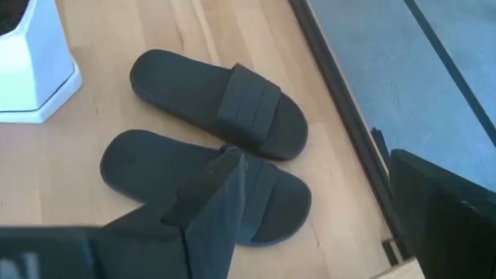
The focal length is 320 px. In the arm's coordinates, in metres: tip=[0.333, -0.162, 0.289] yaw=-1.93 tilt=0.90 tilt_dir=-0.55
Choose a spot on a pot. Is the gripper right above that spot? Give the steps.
Pot: at (14, 44)
Where the gripper would land: (230, 259)
Gap right in the image ≈ -0.216 m
Gap up in the image ≈ 0.153 m
Image right, in the arm's axes = (cos(yaw), sin(yaw)) = (cos(-1.93), sin(-1.93)) = (-0.352, -0.936)
Image up, in the arm's axes = (-sin(yaw), cos(yaw)) = (0.936, -0.352)
Move = gap right × image right + gap up × image up = -0.216 × (-0.352, -0.936) + 0.153 × (0.936, -0.352) = (0.219, 0.148) m
New position = tip + move = (0.333, -0.162) + (0.219, 0.148) = (0.552, -0.014) m
Length of the move = √(0.219² + 0.148²) = 0.264 m
Lined up (within 0.02 m)? 0.264 ≥ 0.02, so no
